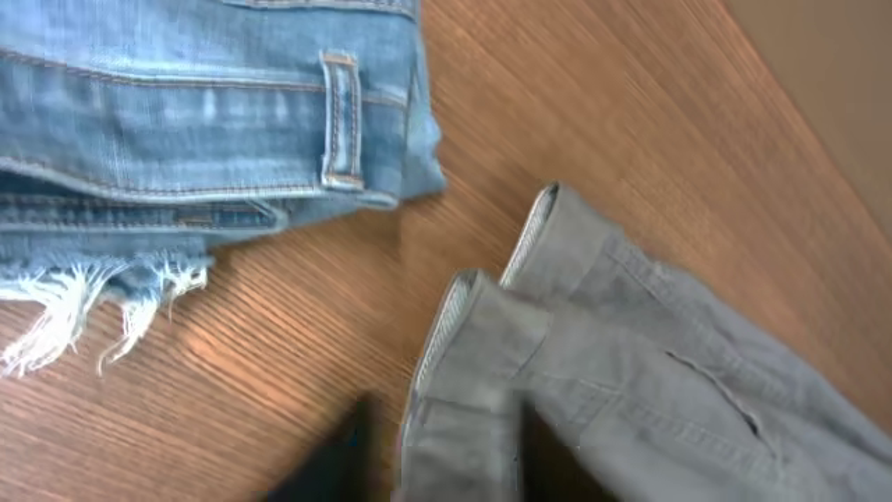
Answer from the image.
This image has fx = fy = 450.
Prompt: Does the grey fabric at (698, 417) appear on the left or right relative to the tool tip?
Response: Right

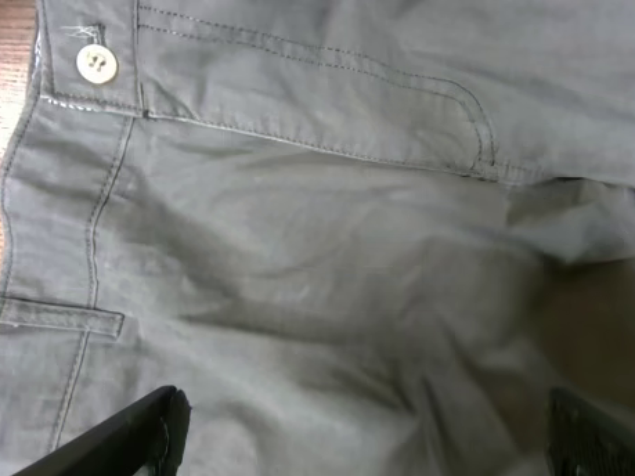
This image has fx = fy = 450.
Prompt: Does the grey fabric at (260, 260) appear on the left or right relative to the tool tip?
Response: Left

